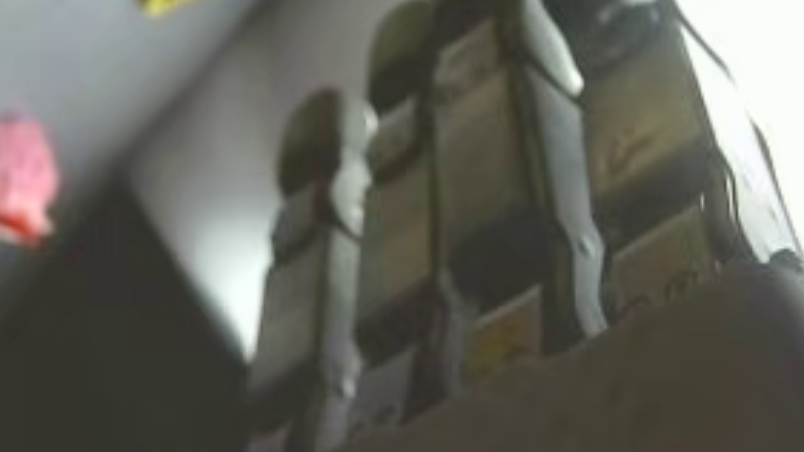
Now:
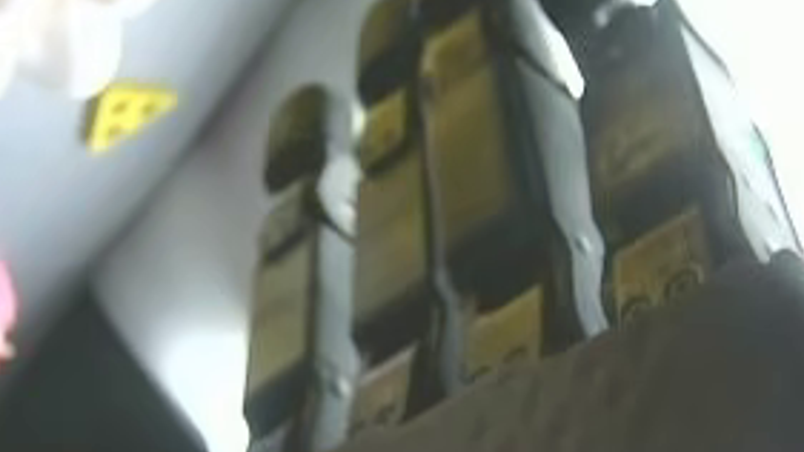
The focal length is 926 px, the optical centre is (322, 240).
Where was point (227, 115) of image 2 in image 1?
out of view
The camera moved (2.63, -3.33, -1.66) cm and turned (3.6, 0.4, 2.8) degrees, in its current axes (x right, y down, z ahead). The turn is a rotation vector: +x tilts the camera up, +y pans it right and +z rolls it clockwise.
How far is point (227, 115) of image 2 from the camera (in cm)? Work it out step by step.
Match in image 1: out of view, so can't triangulate
Depth ≈ 55.5 cm
